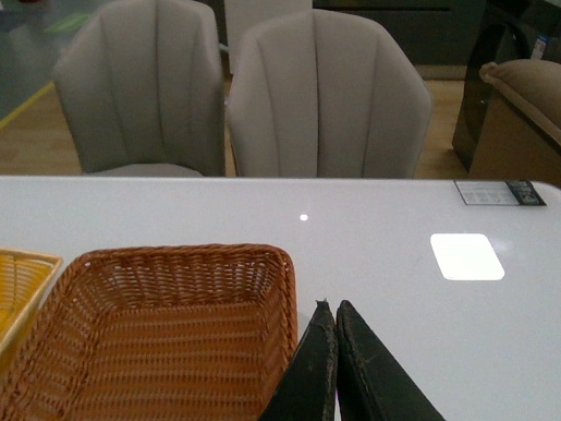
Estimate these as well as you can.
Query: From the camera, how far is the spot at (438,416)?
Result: The camera is 6.5cm from the spot at (438,416).
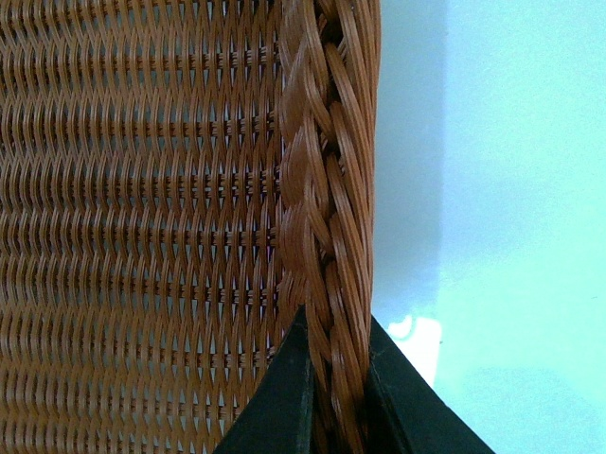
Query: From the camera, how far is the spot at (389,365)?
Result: The camera is 7.1cm from the spot at (389,365).
